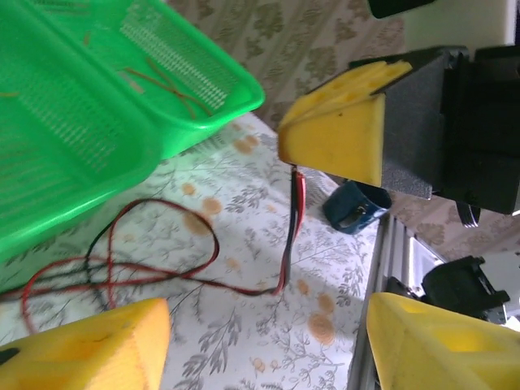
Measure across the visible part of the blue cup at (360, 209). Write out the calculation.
True span ≈ 8.0 cm
Edges: (342, 184), (370, 224)
Span in pixels = sqrt((370 - 342)^2 + (224 - 184)^2) = 49 px
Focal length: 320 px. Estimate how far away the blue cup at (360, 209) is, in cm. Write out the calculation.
Distance from the camera = focal length * true span / span in pixels = 320 * 8.0 / 49 = 52.2 cm
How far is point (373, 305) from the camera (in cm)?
8.6
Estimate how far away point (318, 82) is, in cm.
65.9
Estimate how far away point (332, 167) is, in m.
0.124
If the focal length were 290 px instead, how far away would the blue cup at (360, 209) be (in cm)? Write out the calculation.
Distance from the camera = focal length * true span / span in pixels = 290 * 8.0 / 49 = 47.3 cm
